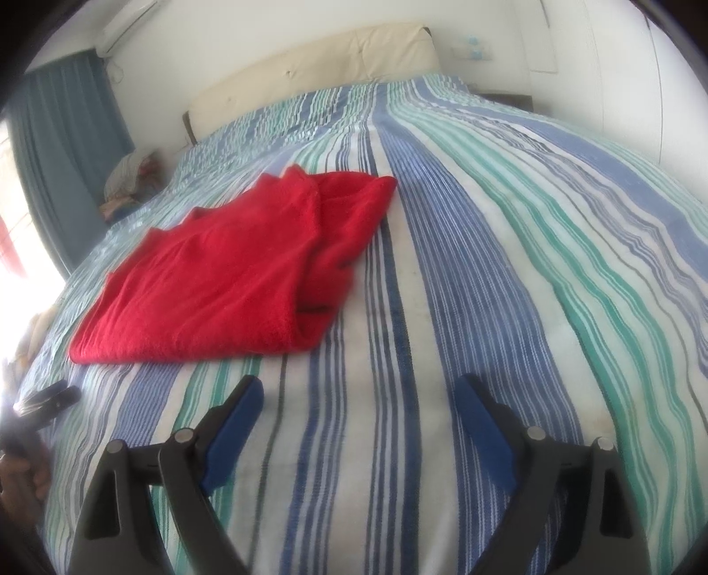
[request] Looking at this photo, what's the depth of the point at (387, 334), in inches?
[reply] Roughly 4.5 inches from the viewpoint.
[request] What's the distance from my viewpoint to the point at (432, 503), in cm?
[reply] About 6.3 centimetres.
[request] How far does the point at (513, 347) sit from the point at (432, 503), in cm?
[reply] Just about 6.5 centimetres.
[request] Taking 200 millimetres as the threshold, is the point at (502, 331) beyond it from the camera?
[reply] No.
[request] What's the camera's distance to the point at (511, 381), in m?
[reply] It's 0.085 metres away.
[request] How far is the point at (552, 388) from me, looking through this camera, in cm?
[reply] I'd estimate 7.8 centimetres.
